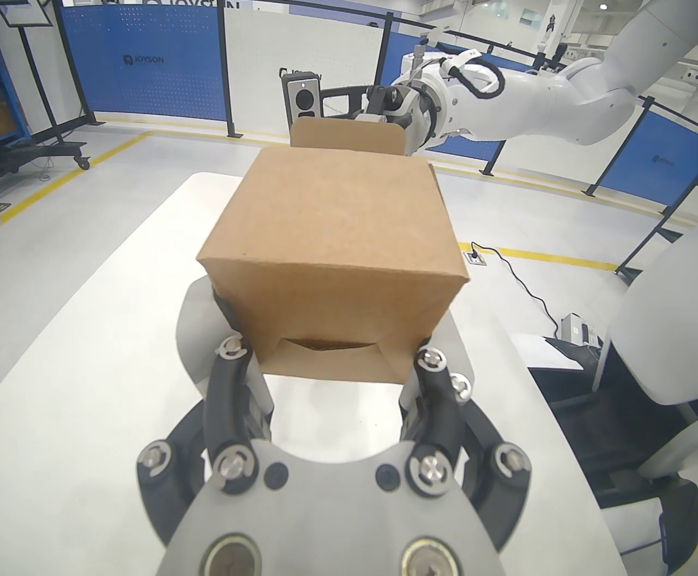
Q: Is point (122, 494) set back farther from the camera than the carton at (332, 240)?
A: yes
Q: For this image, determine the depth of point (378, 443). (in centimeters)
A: 24.5 cm
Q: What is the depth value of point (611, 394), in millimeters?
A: 539 mm
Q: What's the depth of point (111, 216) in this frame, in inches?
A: 58.1 in
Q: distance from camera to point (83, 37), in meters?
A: 2.066 m
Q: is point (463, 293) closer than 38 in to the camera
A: yes
